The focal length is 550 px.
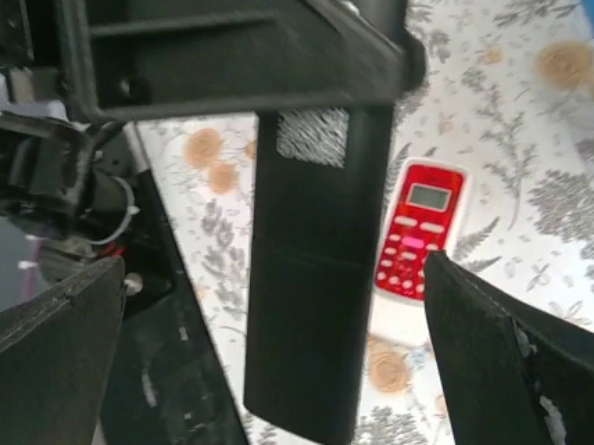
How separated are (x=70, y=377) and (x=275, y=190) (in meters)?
0.07

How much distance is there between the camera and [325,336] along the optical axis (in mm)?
156

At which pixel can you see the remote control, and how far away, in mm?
(321, 265), 150 mm

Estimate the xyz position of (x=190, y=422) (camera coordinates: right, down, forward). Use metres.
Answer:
(-0.082, 0.155, 0.425)

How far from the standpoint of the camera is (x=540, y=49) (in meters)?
0.40

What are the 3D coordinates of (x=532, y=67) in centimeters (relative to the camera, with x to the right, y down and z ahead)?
(17.4, -11.5, 40.3)

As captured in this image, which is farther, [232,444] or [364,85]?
[232,444]

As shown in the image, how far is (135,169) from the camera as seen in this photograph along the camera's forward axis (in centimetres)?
52.0

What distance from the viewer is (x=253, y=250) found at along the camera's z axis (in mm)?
161

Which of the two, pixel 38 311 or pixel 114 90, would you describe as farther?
pixel 114 90

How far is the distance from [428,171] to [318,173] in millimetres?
266

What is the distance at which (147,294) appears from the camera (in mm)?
469

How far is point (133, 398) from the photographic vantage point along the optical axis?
0.45m

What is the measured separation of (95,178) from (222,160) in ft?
0.36

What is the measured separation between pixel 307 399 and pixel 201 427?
287mm

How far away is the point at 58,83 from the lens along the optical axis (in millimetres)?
142

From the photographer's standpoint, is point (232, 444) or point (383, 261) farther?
point (232, 444)

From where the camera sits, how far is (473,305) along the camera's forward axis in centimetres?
11.3
